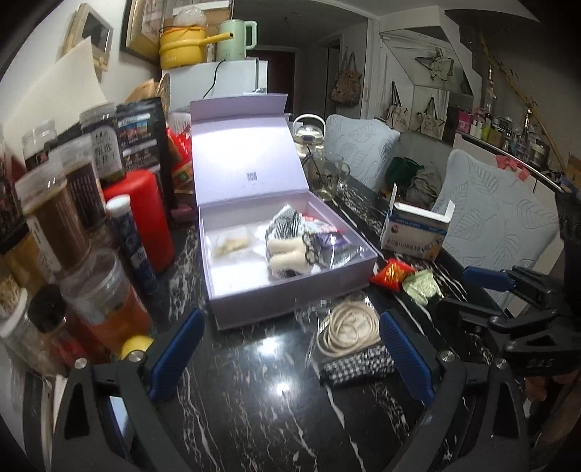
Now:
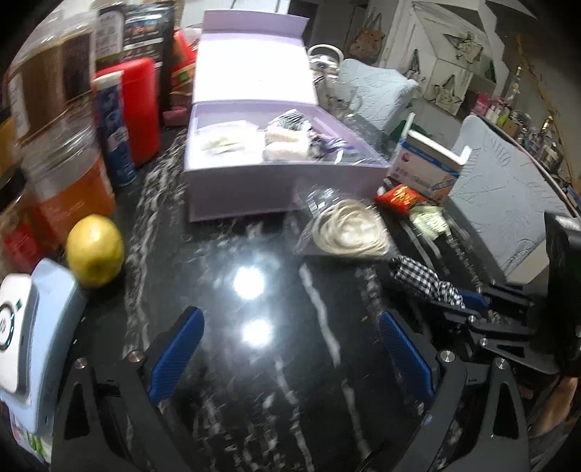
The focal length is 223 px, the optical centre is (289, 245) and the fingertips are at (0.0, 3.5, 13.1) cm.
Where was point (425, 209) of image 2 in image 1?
[416, 276]
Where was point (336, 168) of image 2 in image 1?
[331, 273]
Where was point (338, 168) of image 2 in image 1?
[332, 273]
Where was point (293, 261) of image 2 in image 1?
[304, 357]
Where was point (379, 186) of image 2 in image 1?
[373, 265]
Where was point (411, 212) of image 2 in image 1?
[403, 284]
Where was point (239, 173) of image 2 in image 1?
[250, 295]
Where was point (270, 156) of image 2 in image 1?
[274, 271]
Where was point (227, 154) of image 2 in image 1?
[237, 256]
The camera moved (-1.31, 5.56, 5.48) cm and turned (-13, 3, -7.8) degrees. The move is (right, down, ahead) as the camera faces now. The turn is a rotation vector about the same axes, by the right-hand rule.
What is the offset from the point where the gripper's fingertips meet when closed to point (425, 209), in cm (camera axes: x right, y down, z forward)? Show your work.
Match in image 1: (416, 276)
Lens distortion: too large to triangulate
Estimated depth ≈ 28.4 cm
Right of the camera ≈ 20.2 cm
Down from the camera ≈ -5.3 cm
Offset = (right, down, depth) - fingertips = (20.2, -5.3, 28.4) - (0.0, 3.5, 13.1) = (20.2, -8.8, 15.3) cm
Between the fingers? no
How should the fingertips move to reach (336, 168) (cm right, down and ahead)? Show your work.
Match in image 1: (331, 273)
Lens distortion: too large to triangulate
Estimated depth ≈ 21.1 cm
Right of the camera ≈ 4.7 cm
Down from the camera ≈ -7.7 cm
Offset = (right, down, depth) - fingertips = (4.7, -7.7, 21.1) - (0.0, 3.5, 13.1) = (4.7, -11.2, 8.0) cm
Between the fingers? no
